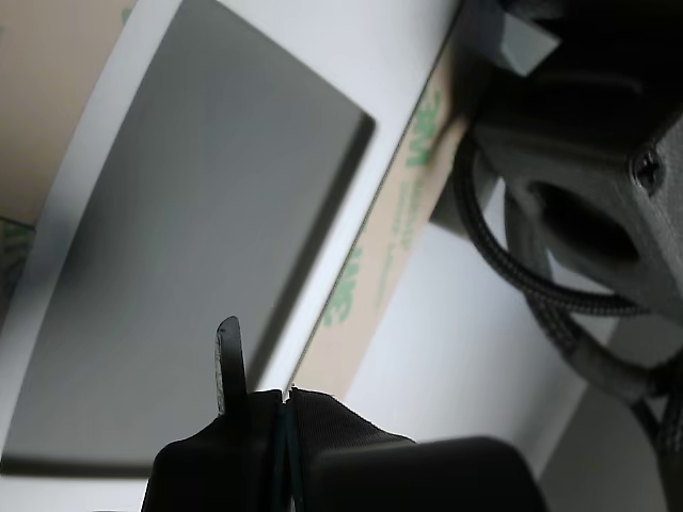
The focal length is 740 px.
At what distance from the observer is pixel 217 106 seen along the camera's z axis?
5.90 inches

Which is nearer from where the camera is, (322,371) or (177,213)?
(177,213)

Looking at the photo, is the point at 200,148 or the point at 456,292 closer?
the point at 200,148

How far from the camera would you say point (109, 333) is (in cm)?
15.1

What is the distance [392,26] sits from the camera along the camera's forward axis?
0.604 ft

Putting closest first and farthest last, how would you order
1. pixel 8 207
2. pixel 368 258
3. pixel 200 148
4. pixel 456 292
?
1. pixel 8 207
2. pixel 200 148
3. pixel 368 258
4. pixel 456 292

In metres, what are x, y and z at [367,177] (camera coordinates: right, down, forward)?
(0.004, -0.026, 0.204)

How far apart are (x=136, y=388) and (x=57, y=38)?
8.7cm

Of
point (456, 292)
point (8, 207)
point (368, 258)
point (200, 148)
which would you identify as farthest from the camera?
point (456, 292)

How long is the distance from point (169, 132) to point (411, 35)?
3.21 inches

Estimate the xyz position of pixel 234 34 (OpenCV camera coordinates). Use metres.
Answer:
(-0.025, -0.050, 0.145)

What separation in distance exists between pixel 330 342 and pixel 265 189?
0.068 metres

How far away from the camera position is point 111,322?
0.492ft

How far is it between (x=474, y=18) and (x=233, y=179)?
9.8cm

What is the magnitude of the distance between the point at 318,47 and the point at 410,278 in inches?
4.08

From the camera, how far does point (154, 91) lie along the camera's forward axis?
0.134 meters

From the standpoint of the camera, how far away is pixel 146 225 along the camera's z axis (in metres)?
0.148

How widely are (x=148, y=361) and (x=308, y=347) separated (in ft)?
0.204

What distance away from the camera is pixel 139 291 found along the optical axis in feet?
0.503

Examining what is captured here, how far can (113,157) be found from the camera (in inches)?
5.23

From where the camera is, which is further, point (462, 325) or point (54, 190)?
point (462, 325)

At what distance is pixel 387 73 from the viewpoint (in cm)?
19.1

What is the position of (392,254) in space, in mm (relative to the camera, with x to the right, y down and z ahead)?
(12, -6, 231)
